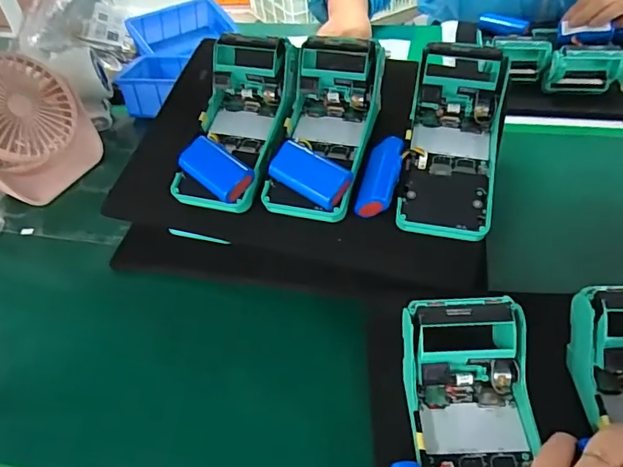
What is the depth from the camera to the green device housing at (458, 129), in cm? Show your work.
Edge pixels: (463, 43), (440, 236)
True span across the view ≈ 16.5 cm
Span in the image = √((463 - 440)² + (236 - 43)²) = 194 px
Focal length ≈ 490 px
Distance = focal length · true span / span in the image = 490 · 16.5 / 194 = 41.7 cm
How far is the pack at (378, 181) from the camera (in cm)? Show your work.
Edge pixels: (394, 136), (368, 217)
True span across the view ≈ 7.2 cm
Span in the image = √((394 - 368)² + (217 - 136)²) = 85 px
Distance = focal length · true span / span in the image = 490 · 7.2 / 85 = 41.5 cm
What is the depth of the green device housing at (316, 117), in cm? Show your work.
Edge pixels: (351, 39), (302, 218)
True span across the view ≈ 16.6 cm
Span in the image = √((351 - 302)² + (218 - 39)²) = 186 px
Distance = focal length · true span / span in the image = 490 · 16.6 / 186 = 43.7 cm
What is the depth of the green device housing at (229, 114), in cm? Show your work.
Edge pixels: (265, 36), (212, 209)
True span across the view ≈ 16.9 cm
Span in the image = √((265 - 212)² + (209 - 36)²) = 181 px
Distance = focal length · true span / span in the image = 490 · 16.9 / 181 = 45.8 cm
